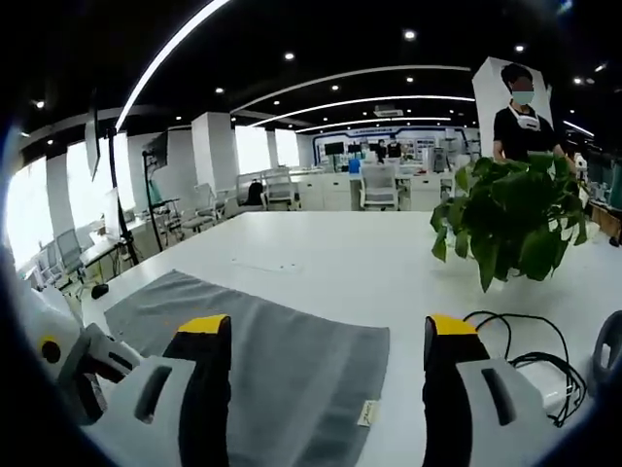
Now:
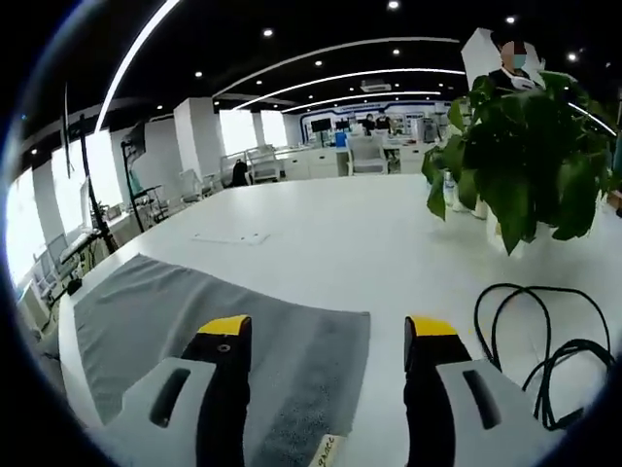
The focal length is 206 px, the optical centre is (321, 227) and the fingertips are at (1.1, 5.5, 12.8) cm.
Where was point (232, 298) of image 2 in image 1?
[285, 317]
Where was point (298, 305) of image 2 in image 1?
[339, 322]
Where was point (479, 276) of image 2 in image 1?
[468, 305]
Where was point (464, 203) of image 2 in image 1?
[458, 254]
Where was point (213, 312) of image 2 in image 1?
[271, 329]
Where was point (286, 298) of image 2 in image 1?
[329, 317]
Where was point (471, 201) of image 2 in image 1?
[463, 253]
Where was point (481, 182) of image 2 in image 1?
[472, 241]
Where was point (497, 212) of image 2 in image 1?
[479, 263]
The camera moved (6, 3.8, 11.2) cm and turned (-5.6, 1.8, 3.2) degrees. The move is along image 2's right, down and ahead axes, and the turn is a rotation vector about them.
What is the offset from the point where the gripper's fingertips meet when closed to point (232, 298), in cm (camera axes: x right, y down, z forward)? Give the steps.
Match in image 1: (285, 317)
Lens distortion: too large to triangulate
Depth ≈ 27.4 cm
Right of the camera ≈ -13.2 cm
Down from the camera ≈ 10.6 cm
Offset = (right, down, depth) - fingertips = (-13.2, 10.6, 27.4) - (1.1, 5.5, 12.8) = (-14.3, 5.1, 14.6) cm
Between the fingers? no
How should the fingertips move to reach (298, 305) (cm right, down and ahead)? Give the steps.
Match in image 1: (339, 322)
Lens distortion: too large to triangulate
Depth ≈ 25.0 cm
Right of the camera ≈ -2.9 cm
Down from the camera ≈ 10.0 cm
Offset = (right, down, depth) - fingertips = (-2.9, 10.0, 25.0) - (1.1, 5.5, 12.8) = (-4.0, 4.5, 12.2) cm
Between the fingers? no
